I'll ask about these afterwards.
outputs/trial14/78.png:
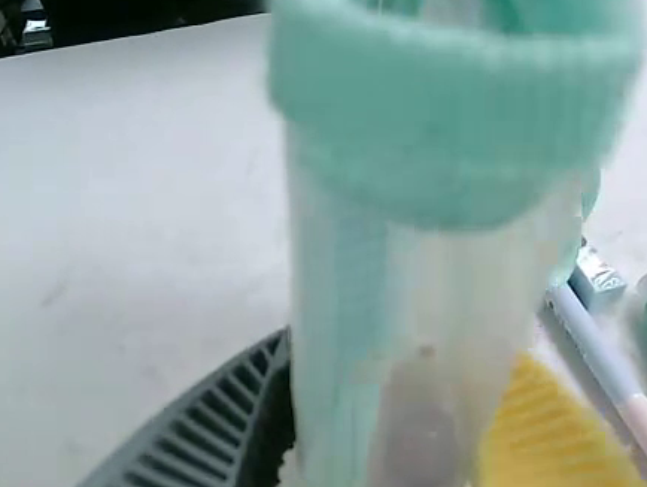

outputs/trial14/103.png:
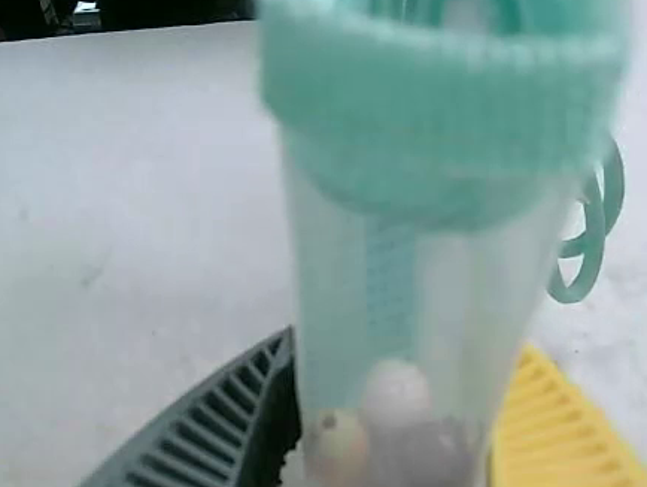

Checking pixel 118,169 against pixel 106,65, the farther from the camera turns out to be pixel 106,65.
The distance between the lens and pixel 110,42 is 43.8 centimeters.
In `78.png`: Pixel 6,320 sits 29.5 centimeters from the camera.
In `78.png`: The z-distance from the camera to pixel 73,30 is 60.2 centimeters.
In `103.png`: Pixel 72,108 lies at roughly 38.9 centimeters from the camera.
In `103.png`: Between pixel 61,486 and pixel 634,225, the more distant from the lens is pixel 634,225.
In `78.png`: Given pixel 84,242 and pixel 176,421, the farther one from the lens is pixel 84,242.
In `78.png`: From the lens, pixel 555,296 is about 28.4 centimeters away.
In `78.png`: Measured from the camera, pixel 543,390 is 11.7 centimeters away.
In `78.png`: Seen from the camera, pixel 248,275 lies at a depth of 30.6 centimeters.
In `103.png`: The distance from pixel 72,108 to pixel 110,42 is 7.2 centimeters.
